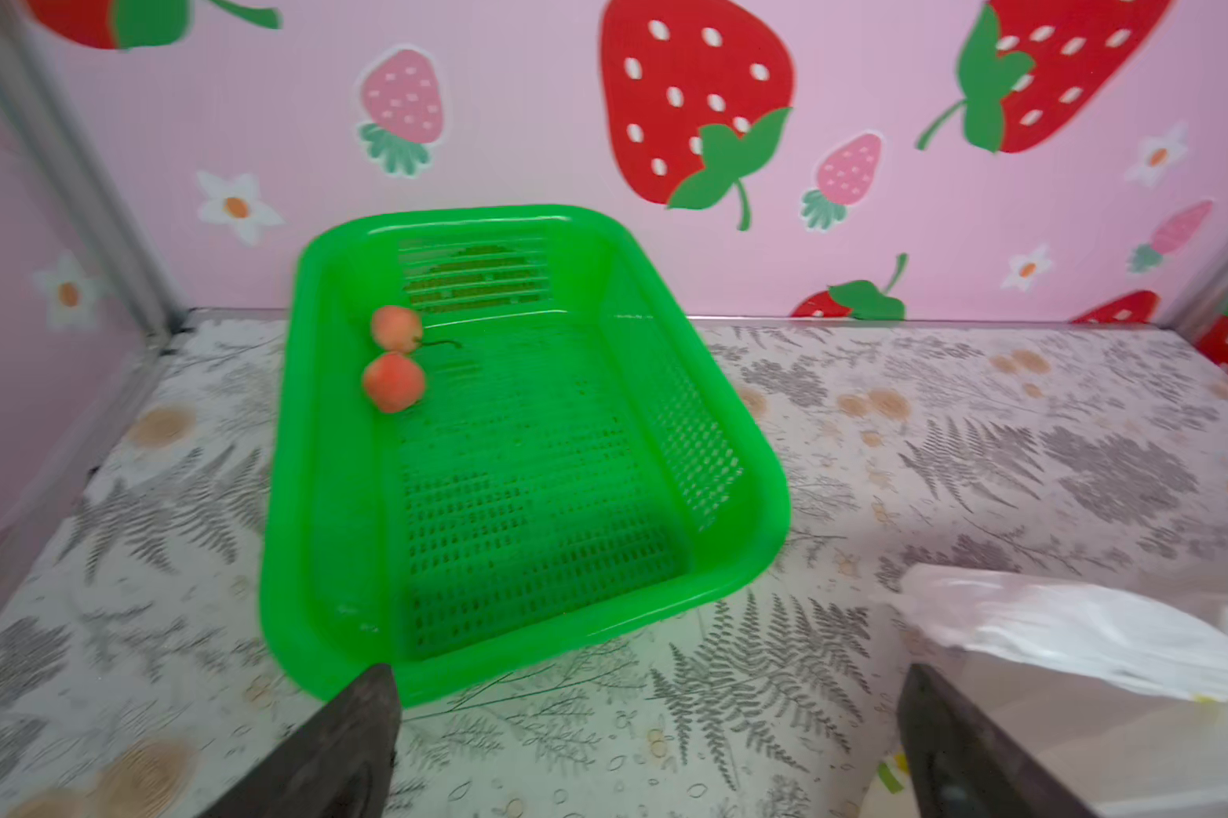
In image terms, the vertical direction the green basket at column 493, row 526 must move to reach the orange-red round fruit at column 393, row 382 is up.
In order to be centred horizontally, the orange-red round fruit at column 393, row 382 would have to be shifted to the right.
